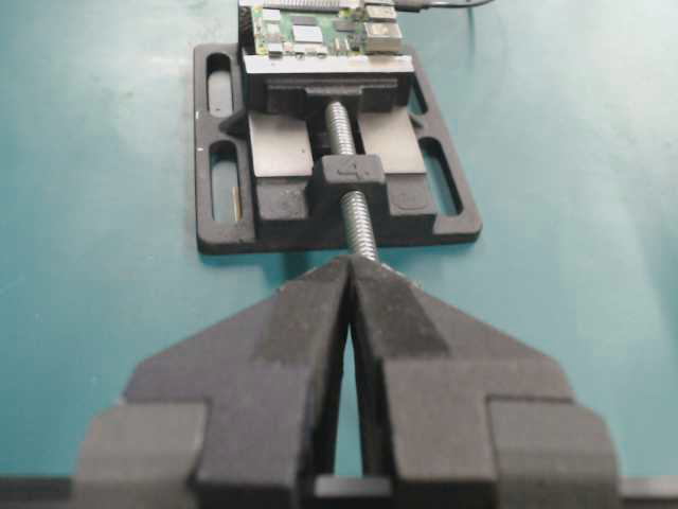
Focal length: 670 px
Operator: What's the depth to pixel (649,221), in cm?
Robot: 43.0 centimetres.
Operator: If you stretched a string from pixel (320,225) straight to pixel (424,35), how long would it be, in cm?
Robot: 25.4 centimetres.
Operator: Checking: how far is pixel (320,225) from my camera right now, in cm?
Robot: 37.2 centimetres.
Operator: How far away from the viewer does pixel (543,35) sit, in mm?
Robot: 567 millimetres.
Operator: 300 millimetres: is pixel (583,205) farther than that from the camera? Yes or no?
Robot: Yes.
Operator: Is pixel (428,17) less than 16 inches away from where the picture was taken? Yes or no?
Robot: No.
